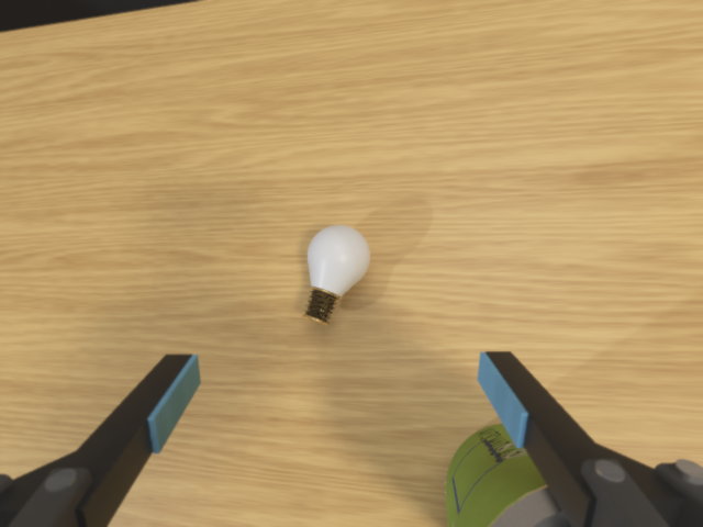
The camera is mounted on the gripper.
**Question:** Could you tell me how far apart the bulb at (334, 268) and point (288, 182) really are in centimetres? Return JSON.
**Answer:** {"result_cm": 8.5}

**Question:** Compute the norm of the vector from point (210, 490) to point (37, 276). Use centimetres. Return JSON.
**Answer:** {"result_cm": 19.4}

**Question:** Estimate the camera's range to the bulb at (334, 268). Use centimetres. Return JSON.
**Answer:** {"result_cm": 20.7}

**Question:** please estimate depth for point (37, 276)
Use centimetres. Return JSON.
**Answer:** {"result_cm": 28.2}

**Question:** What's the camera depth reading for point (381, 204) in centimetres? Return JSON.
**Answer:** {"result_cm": 24.5}

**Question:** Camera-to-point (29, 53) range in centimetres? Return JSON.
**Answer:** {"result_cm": 34.9}

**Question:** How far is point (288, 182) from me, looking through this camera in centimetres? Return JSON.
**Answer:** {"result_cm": 26.2}

